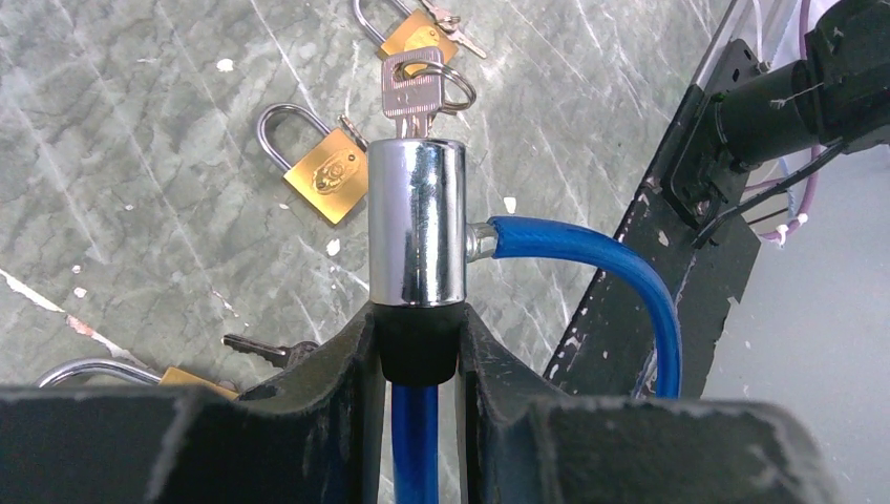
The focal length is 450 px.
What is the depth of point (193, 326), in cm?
18.1
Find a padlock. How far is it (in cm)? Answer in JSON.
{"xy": [329, 175], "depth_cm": 20.4}
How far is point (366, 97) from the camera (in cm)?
23.3
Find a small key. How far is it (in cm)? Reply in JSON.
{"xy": [276, 354], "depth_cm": 19.2}
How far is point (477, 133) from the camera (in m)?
0.26
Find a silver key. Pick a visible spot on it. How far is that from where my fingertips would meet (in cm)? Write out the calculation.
Where the fingertips would meet: pixel (425, 308), depth ~ 14.9 cm
Silver key: pixel (412, 93), depth ~ 11.4 cm
Forward = object depth - fingertip depth = 11.4 - 14.9 = -3.5 cm
Right of the fingertips ~ -0.2 cm
Down from the fingertips ~ -5.8 cm
Straight-line distance = sqrt(forward**2 + right**2 + down**2) = sqrt((-3.5)**2 + (-0.2)**2 + (-5.8)**2) = 6.8 cm
